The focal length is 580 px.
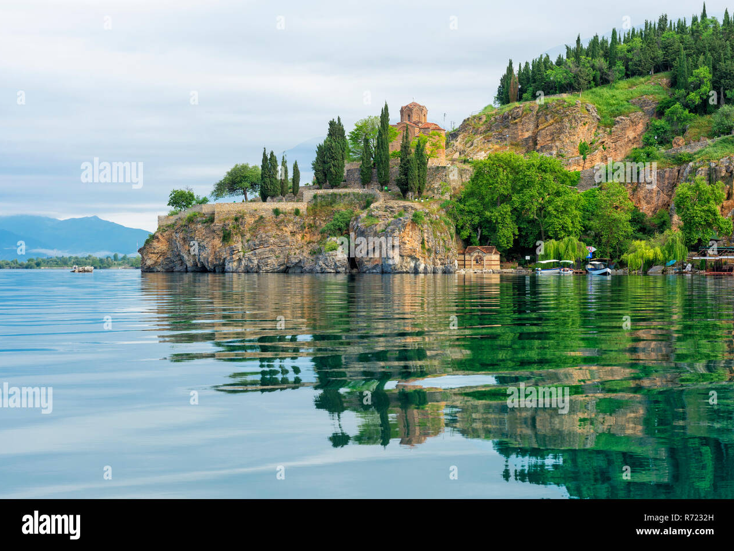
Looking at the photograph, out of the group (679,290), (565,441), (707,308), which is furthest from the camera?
(679,290)

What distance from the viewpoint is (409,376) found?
29.6 ft

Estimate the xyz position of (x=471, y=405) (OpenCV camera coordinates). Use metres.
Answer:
(1.32, 1.63, 7.28)

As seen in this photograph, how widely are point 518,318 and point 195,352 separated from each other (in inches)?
410

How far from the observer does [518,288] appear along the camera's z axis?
37.9 m

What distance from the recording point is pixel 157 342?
43.4 ft

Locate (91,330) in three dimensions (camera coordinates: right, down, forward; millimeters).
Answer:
(-7366, 1484, 15542)

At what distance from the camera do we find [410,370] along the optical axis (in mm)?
9475

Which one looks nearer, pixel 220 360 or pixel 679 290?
pixel 220 360

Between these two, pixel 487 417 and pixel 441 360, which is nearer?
pixel 487 417

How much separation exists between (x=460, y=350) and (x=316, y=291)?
23834 millimetres

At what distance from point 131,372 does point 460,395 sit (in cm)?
553

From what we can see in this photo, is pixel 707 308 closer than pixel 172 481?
No

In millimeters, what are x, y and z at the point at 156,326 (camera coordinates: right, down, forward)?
(-5993, 1446, 16525)

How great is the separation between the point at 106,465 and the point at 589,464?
4432 mm

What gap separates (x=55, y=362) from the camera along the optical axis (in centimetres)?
1077

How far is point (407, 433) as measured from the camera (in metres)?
6.13

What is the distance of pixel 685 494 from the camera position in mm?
4699

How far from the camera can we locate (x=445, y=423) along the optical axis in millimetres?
6463

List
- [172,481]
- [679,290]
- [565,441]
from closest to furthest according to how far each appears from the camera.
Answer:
[172,481], [565,441], [679,290]

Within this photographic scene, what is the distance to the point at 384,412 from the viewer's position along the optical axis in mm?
6945

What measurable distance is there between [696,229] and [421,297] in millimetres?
61586
